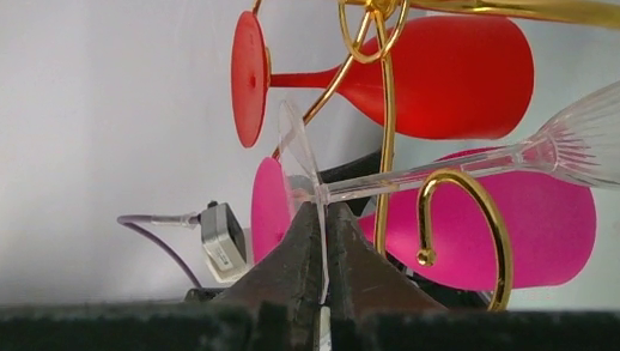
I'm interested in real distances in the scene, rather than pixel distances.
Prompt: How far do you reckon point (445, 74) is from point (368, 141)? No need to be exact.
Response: 22in

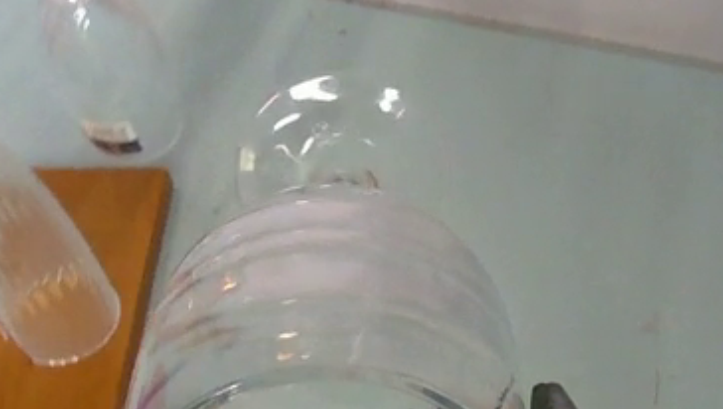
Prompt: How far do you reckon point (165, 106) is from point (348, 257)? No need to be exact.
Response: 14in

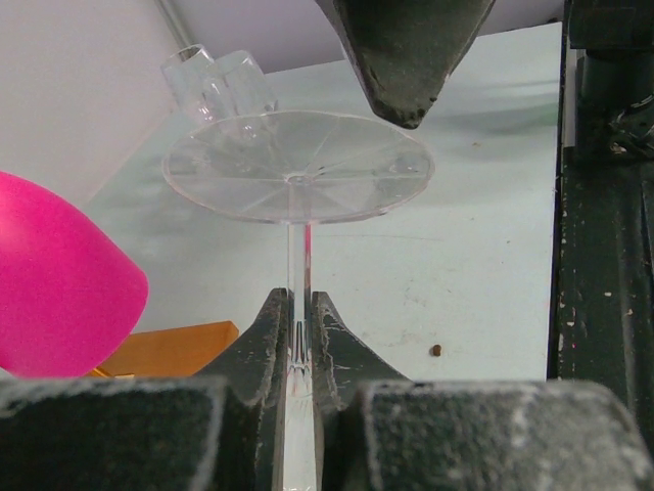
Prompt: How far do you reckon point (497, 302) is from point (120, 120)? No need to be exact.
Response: 30in

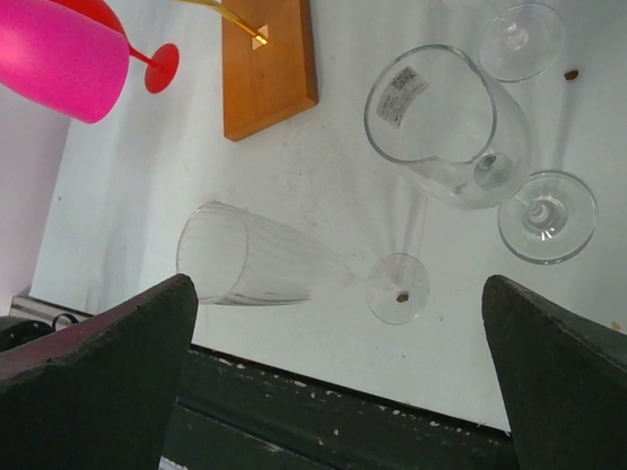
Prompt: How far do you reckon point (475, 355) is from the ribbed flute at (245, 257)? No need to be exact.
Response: 8in

